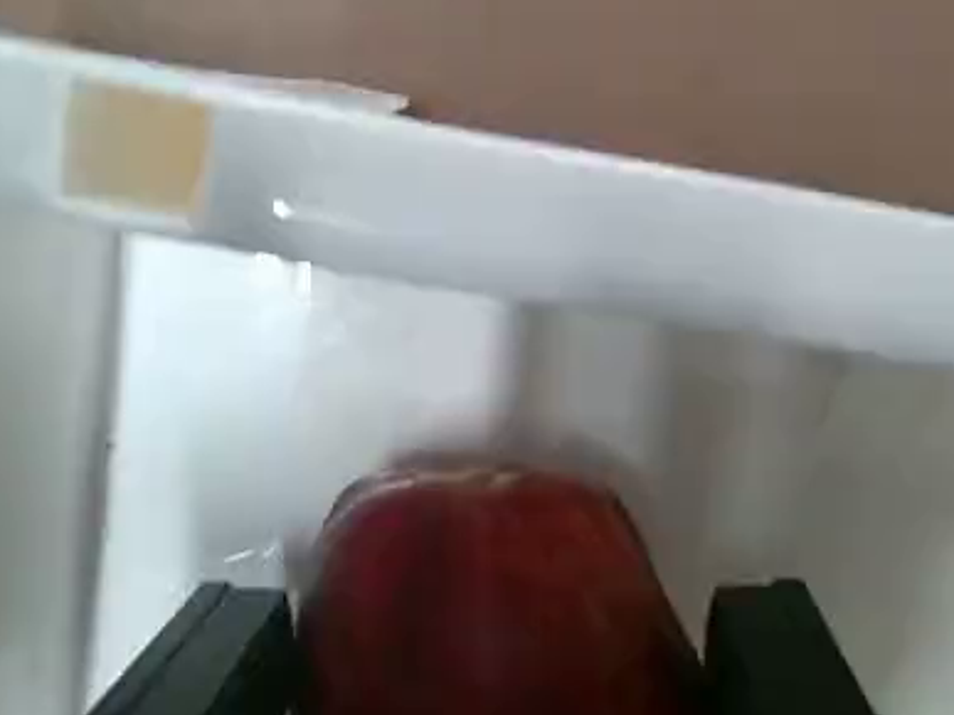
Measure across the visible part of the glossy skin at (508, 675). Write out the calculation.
Actual span ≈ 5.3 cm
Opposite edges: (306, 675), (698, 675)
Span in the image = 698 - 306 = 392 px
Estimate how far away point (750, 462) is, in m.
0.191
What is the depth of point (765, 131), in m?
0.177
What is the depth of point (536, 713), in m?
0.117
